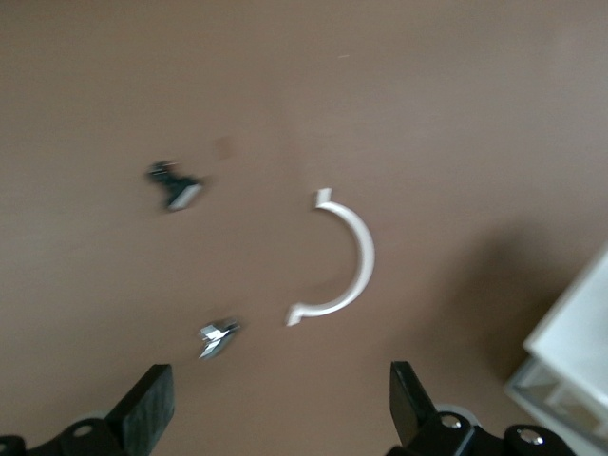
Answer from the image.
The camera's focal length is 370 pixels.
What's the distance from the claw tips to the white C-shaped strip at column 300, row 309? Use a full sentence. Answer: From the end effector fingertips to the white C-shaped strip at column 300, row 309 it is 0.356 meters.
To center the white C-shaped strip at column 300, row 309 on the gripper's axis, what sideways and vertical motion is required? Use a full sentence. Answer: To line the gripper up with the white C-shaped strip at column 300, row 309 in its own frame, it should move 0.001 meters to the right and 0.077 meters down.
